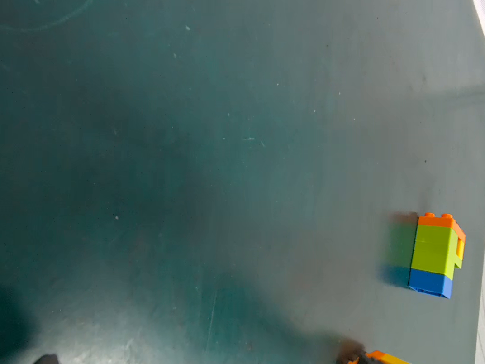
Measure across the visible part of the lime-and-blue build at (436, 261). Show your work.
Real size ≈ 7.9 cm
Opposite edges: (431, 294), (444, 214)
Size in the image = sqrt((444 - 431)^2 + (294 - 214)^2) = 81 px
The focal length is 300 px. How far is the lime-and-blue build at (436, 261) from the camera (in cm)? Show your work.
Depth = focal length * real size / size in the image = 300 * 7.9 / 81 = 29.3 cm
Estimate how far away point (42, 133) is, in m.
0.10
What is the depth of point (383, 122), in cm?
27.0
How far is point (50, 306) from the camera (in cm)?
10.4
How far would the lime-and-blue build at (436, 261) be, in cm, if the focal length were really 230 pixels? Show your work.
Depth = focal length * real size / size in the image = 230 * 7.9 / 81 = 22.4 cm
